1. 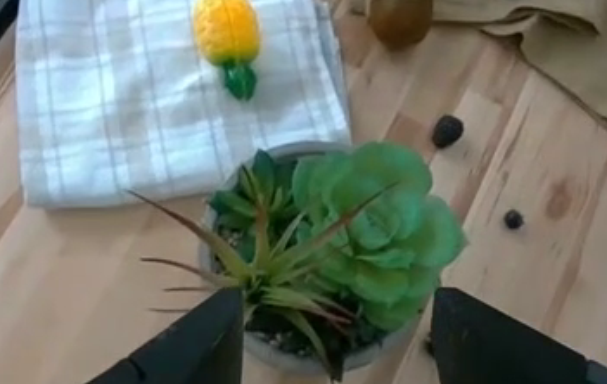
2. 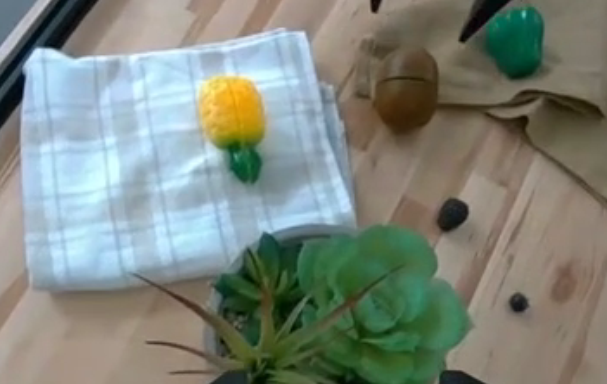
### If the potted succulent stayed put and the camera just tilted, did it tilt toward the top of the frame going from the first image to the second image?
yes

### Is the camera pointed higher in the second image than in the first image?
yes

